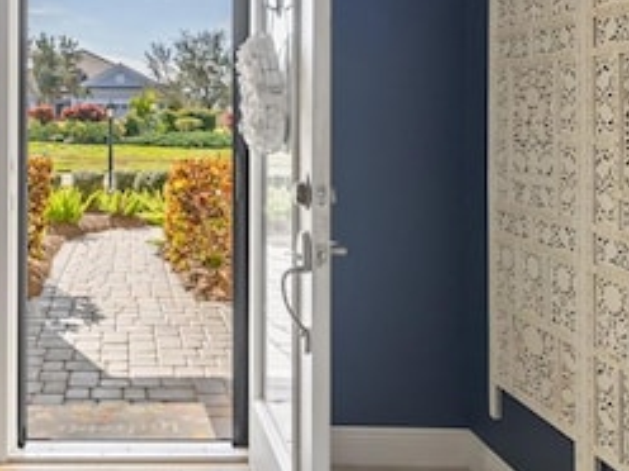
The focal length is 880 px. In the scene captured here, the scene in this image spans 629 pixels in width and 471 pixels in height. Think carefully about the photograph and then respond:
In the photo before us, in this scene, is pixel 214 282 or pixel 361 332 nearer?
pixel 361 332

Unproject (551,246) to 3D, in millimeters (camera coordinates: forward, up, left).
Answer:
(2736, -18, -652)

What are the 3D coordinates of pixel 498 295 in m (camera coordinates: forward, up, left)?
(3.12, -0.18, -0.57)

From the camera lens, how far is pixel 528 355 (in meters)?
2.91

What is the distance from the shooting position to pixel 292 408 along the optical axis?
8.29ft

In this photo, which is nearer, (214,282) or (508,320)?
(508,320)

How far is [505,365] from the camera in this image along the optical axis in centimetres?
307

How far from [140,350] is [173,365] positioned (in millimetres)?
207

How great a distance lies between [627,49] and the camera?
2290mm

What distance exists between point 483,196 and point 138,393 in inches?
70.6

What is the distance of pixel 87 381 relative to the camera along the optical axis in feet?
13.4

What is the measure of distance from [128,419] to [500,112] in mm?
1951

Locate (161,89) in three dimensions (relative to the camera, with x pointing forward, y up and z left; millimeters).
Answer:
(4507, 761, 799)

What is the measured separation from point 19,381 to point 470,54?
2046 millimetres

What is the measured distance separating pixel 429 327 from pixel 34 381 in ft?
6.00

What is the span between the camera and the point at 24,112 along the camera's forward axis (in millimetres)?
3112

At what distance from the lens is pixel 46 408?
3800mm

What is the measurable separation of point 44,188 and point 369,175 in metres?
2.19

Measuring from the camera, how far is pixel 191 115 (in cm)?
459

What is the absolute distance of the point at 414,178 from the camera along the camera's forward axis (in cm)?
334
